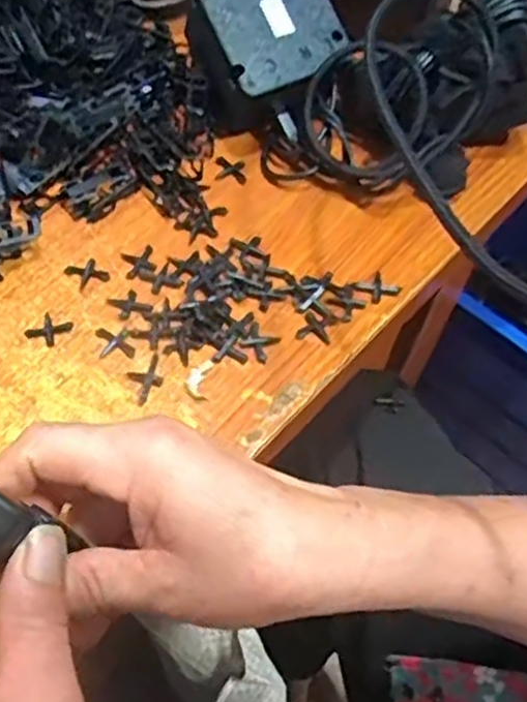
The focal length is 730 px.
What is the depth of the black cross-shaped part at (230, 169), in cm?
43.3
